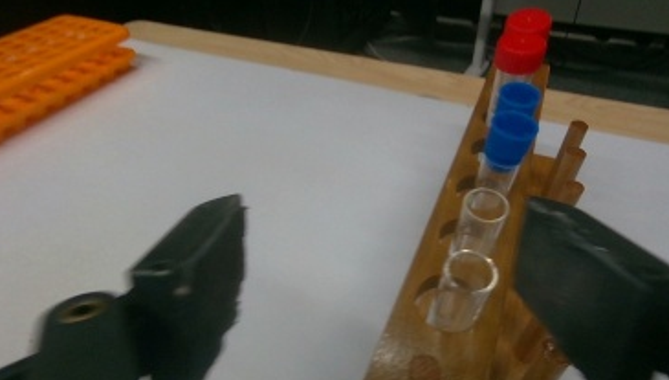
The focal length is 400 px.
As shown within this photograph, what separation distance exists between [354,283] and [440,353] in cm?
12.2

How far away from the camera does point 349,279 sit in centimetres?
24.6

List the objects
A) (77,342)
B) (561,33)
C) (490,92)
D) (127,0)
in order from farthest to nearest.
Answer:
1. (561,33)
2. (127,0)
3. (490,92)
4. (77,342)

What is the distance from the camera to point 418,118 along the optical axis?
1.221ft

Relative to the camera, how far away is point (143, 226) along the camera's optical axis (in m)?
0.294

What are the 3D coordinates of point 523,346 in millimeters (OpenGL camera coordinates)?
(90, -74, -186)

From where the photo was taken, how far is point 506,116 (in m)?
0.143

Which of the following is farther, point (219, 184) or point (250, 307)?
point (219, 184)

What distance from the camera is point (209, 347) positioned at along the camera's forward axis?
75mm

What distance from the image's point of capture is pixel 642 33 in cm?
167.8

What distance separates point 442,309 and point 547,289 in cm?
5.4

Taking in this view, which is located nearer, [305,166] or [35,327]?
[35,327]

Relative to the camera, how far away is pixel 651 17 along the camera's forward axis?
1309 millimetres

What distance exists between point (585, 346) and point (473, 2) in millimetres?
2087

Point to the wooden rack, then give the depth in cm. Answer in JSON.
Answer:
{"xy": [429, 347], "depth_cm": 12.5}

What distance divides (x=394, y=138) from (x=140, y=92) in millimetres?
294

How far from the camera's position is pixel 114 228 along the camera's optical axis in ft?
0.969

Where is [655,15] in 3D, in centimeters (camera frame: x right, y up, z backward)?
(105.7, 57.4, -130.3)
